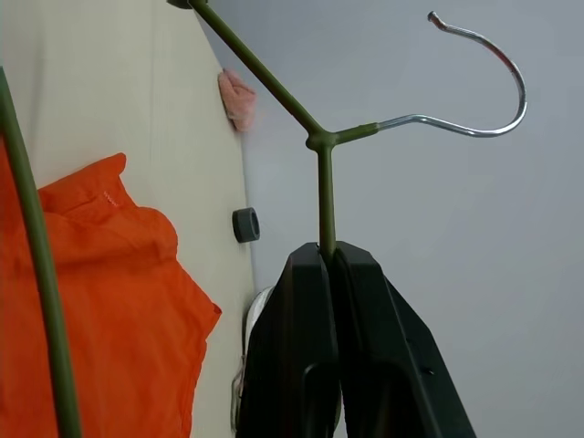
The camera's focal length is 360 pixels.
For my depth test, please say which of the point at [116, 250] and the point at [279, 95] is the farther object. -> the point at [116, 250]
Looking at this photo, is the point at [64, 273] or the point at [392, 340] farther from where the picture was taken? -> the point at [64, 273]
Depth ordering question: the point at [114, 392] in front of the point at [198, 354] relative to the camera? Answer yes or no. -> yes
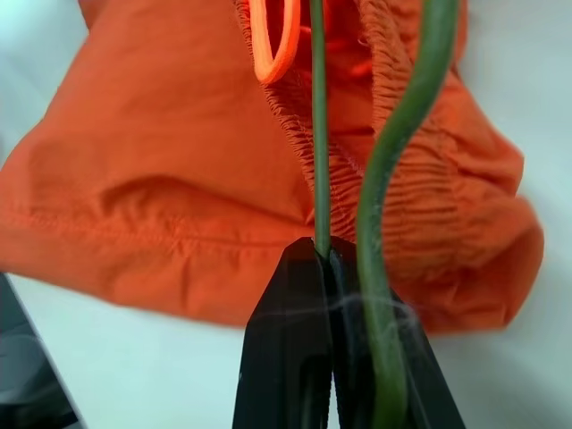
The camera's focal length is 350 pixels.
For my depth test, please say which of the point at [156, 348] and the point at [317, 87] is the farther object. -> the point at [156, 348]
